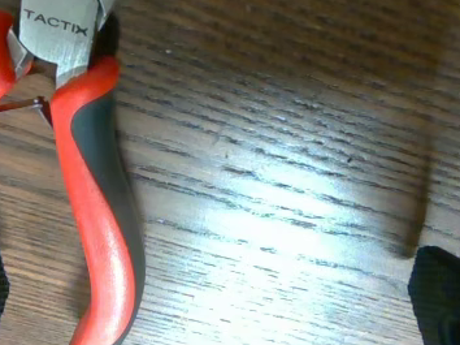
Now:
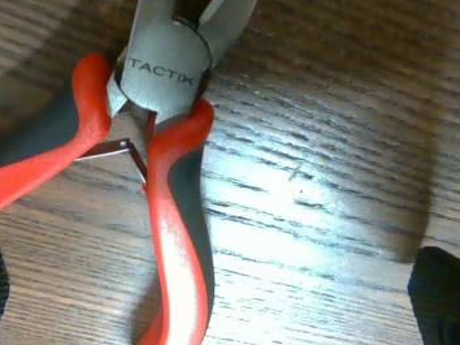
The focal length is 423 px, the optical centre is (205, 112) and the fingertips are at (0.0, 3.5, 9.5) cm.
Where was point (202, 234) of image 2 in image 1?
[124, 197]
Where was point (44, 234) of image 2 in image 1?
out of view
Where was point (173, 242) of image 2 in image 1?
[89, 204]
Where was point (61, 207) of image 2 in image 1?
out of view
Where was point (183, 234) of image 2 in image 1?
[99, 196]
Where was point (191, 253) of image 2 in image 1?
[109, 216]
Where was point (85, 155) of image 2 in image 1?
out of view
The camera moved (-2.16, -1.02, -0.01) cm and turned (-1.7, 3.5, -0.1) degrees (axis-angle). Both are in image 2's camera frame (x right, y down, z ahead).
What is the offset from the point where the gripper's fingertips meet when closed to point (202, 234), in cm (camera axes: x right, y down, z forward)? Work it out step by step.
In image 1: (124, 197)
Lens distortion: small
With the camera's turn undone = (124, 197) rotated by (1.7, -3.5, 0.1) degrees = (97, 185)
Parallax in x = 97 - 202 = -105 px
Pixels from centre = 97 - 205 = -108 px
Depth = (focal length * move right - pixels from centre * move ahead) / parallax = (423 * (-2.16) - (-108) * (-0.01)) / (-105) = (-913.68 - 1.08) / (-105) = -914.76 / (-105) = 8.7 cm
Right of the camera = (x - centre x) * depth / focal length = (202 - 205) * 8.7 / 423 = -0.1 cm
Down from the camera = (y - centre y) * depth / focal length = (234 - 112) * 8.7 / 423 = 2.5 cm
Offset = (right, down, depth) - fingertips = (-0.1, 2.5, 8.7) - (0.0, 3.5, 9.5) = (-0.1, -1.0, -0.8) cm
If I closed now, would that point be between the fingertips? maybe
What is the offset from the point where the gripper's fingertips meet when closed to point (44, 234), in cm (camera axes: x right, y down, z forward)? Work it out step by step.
In image 1: out of view, so can't triangulate
Depth: about 9.5 cm
Right of the camera = (x - centre x) * depth / focal length = (44 - 205) * 9.5 / 423 = -3.6 cm
Down from the camera = (y - centre y) * depth / focal length = (234 - 112) * 9.5 / 423 = 2.7 cm
Offset = (right, down, depth) - fingertips = (-3.6, 2.7, 9.5) - (0.0, 3.5, 9.5) = (-3.6, -0.8, 0.0) cm
If I closed now, would that point be between the fingertips? maybe
